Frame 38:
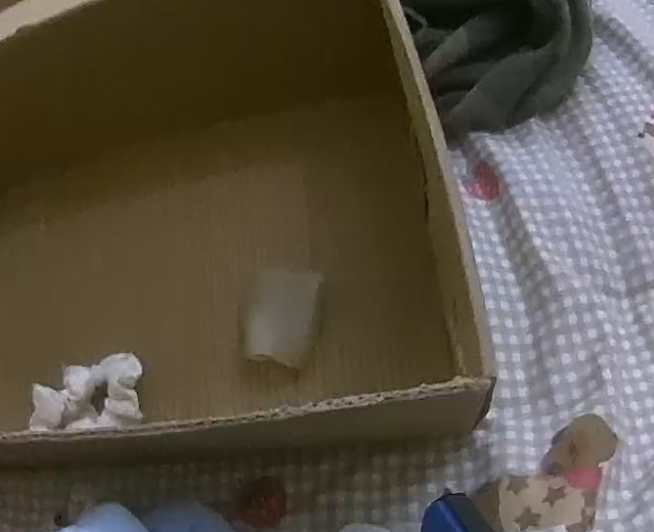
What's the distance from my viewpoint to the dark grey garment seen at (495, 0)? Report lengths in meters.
0.290 m

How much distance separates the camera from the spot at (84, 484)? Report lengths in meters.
0.236 m

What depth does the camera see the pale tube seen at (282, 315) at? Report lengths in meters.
0.246 m

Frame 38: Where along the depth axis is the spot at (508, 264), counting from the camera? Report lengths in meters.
0.255 m

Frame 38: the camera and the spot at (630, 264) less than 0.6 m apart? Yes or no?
yes

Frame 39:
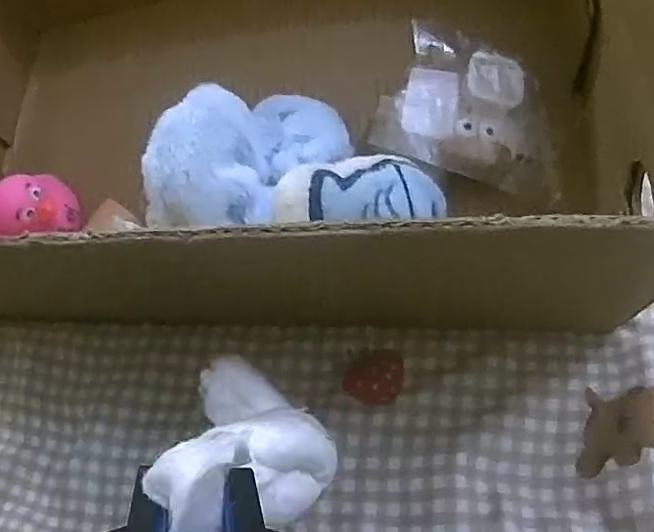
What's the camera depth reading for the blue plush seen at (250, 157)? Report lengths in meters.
0.180 m

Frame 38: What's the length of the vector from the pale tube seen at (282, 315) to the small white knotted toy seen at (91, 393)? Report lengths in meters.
0.092 m

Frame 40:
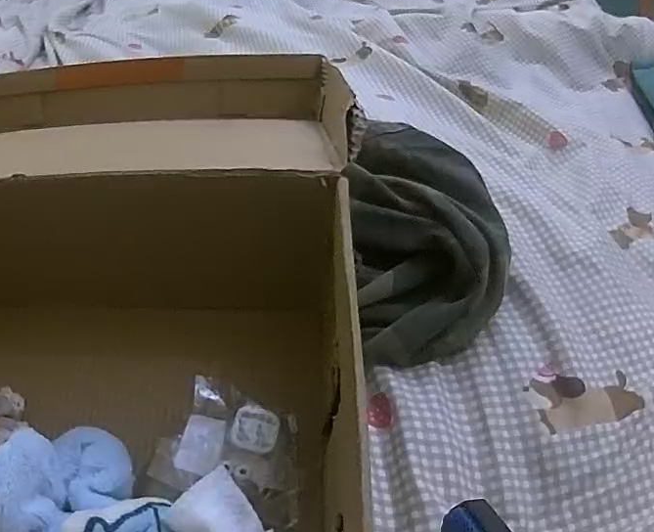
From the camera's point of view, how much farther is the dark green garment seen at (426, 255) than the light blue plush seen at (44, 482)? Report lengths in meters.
0.157 m

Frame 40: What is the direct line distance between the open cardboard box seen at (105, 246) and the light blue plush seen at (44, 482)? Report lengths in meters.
0.132 m

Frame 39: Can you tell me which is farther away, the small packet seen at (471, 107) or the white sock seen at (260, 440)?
the small packet

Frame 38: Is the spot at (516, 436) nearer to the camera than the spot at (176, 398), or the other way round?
the spot at (516, 436)

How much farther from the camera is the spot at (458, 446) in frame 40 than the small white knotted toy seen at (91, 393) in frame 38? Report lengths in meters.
0.057 m

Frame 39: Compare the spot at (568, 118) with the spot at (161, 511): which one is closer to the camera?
the spot at (161, 511)

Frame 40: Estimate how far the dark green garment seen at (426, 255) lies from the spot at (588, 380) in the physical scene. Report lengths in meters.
0.125 m

